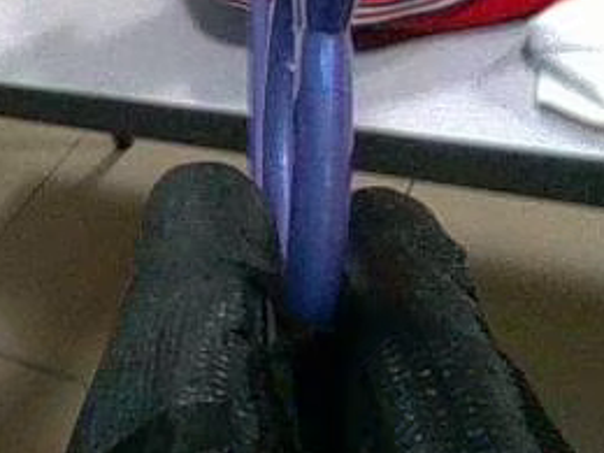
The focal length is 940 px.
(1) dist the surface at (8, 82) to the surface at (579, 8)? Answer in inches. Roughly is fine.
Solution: Just about 7 in.
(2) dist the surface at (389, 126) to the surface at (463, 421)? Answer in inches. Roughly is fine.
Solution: Just about 8 in.
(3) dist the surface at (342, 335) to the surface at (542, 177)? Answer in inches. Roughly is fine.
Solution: Just about 7 in.
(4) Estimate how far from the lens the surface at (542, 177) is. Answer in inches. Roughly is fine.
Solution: I'd say 9 in.
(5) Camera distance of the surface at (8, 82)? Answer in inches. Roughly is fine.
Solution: Somewhere near 12 in.
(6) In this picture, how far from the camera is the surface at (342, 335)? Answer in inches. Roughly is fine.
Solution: I'd estimate 3 in.
